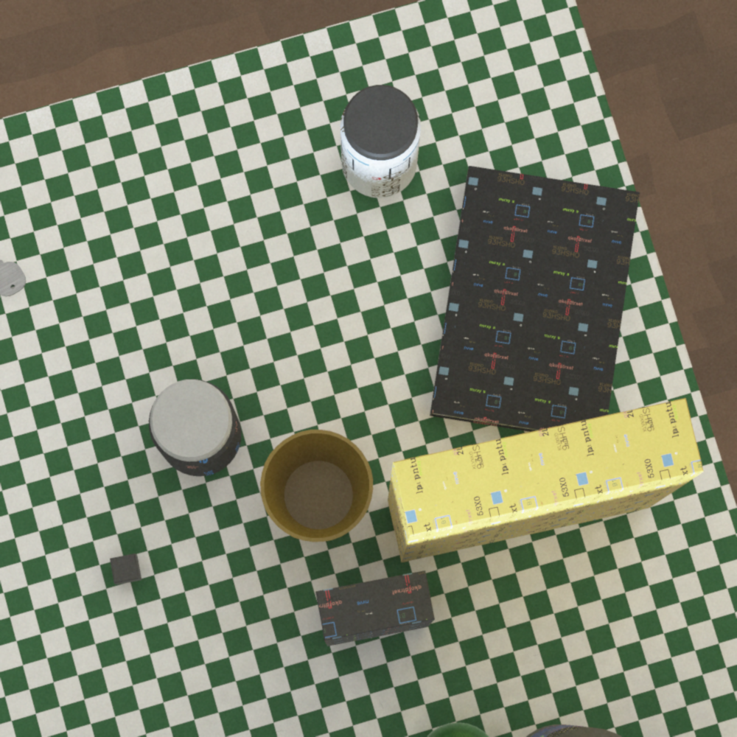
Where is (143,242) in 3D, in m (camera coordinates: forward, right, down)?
(1.831, -0.190, -0.106)

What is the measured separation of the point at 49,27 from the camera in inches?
106.26

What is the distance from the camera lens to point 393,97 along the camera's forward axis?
1.711 meters

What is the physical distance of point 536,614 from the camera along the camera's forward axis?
178.6 centimetres

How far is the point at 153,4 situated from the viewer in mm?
2704

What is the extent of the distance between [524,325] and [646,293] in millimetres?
111

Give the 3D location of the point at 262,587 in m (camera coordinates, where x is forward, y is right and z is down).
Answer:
(1.788, -0.087, 0.180)

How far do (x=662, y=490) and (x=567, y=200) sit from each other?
0.310 meters

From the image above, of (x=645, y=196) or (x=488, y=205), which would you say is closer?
(x=488, y=205)

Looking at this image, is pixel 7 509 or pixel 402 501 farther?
pixel 7 509

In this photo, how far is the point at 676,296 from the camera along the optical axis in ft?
8.698

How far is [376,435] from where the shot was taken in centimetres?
180.7

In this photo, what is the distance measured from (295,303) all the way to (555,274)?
21.8 centimetres

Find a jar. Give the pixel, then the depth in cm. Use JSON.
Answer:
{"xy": [379, 141], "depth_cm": 170.6}

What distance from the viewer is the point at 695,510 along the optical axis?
1.799 meters

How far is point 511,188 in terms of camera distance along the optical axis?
71.58 inches

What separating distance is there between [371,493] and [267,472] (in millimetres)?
84

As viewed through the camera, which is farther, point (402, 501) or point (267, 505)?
point (267, 505)
